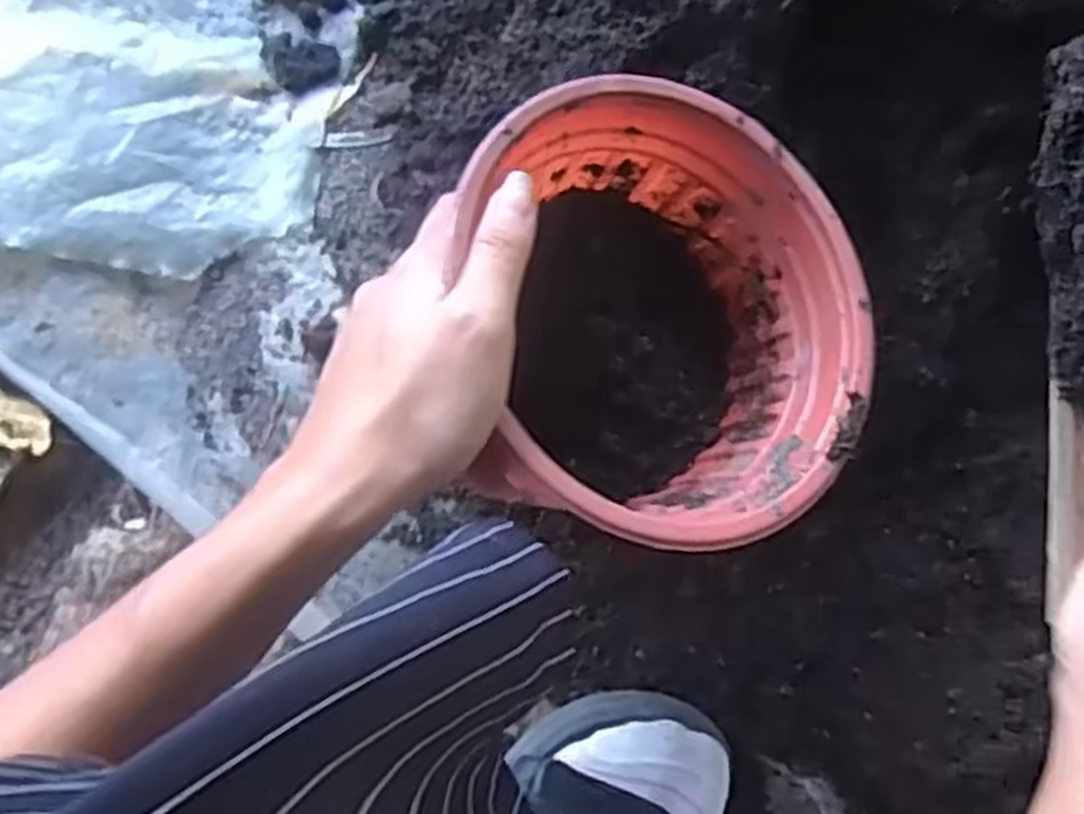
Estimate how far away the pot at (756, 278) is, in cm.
41.5
